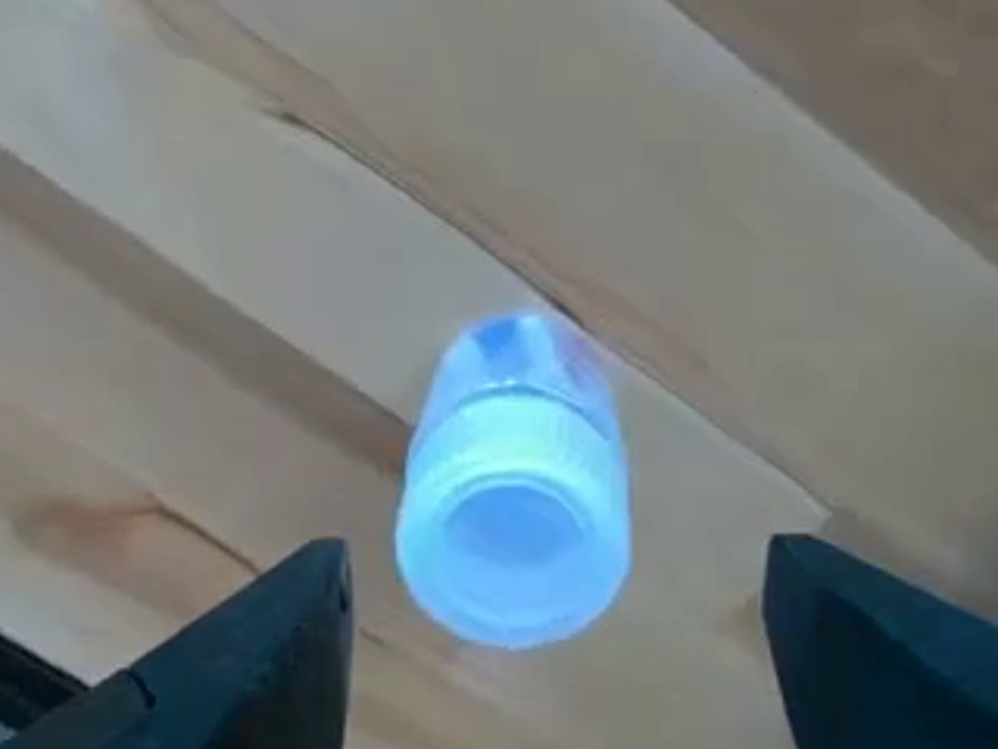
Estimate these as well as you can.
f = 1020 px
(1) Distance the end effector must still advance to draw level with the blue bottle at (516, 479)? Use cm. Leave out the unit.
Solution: 2.8
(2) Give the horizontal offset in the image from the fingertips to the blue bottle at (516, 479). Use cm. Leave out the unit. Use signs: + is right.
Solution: -0.5
